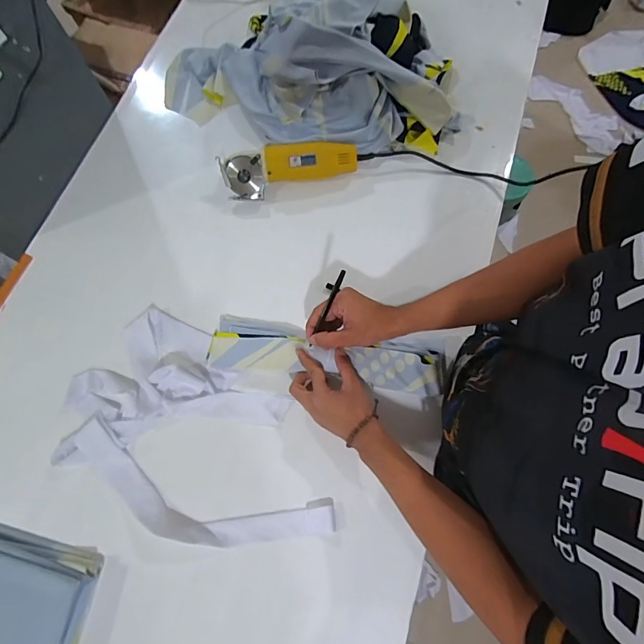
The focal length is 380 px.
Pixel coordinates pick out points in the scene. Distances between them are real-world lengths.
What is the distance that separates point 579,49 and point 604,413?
2.20m

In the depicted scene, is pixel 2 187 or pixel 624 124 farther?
pixel 624 124

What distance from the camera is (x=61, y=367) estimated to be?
0.60 meters

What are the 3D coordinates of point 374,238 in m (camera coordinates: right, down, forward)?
(0.093, -0.147, 0.672)

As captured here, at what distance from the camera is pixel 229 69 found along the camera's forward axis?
762 mm

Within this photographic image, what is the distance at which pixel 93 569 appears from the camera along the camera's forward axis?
50.2 centimetres

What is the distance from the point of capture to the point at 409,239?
0.67 meters

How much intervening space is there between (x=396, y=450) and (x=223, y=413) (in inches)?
10.41

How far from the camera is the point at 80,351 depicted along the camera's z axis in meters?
0.61

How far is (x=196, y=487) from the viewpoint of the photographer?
1.791 feet

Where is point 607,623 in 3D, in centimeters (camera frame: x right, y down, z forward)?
(16.0, 16.8, 21.2)

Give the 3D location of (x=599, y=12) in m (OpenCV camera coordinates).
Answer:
(1.228, -1.368, 1.683)

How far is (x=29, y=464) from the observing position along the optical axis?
0.55 m

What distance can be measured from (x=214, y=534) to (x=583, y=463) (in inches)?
18.37

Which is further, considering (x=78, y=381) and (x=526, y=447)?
(x=78, y=381)

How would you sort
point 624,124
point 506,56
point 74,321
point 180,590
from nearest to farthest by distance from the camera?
1. point 180,590
2. point 74,321
3. point 506,56
4. point 624,124

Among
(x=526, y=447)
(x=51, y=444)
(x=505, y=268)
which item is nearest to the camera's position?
(x=526, y=447)

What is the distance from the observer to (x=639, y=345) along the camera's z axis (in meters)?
0.23

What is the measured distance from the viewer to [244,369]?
0.58m

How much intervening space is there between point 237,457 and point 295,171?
48.6cm

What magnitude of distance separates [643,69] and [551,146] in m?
0.60

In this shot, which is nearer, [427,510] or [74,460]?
[427,510]
